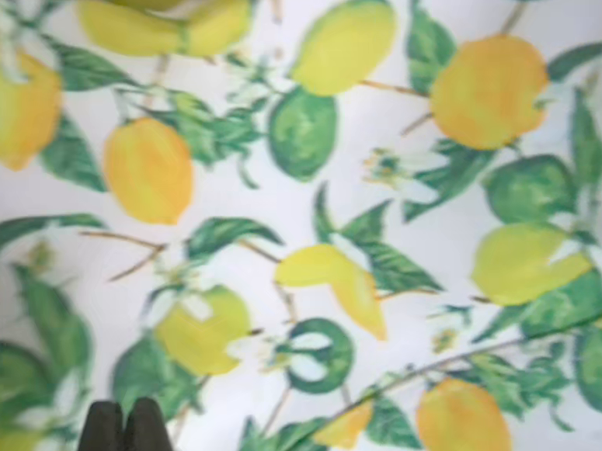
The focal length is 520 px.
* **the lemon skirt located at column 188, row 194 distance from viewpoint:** 0.122 meters
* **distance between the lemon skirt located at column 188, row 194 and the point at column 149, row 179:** 0.010 meters
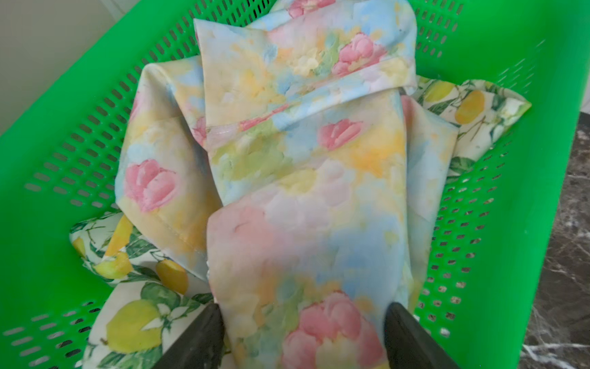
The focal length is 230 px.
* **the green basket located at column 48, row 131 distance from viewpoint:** 0.141 meters
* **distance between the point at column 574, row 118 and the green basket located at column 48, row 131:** 0.283 meters
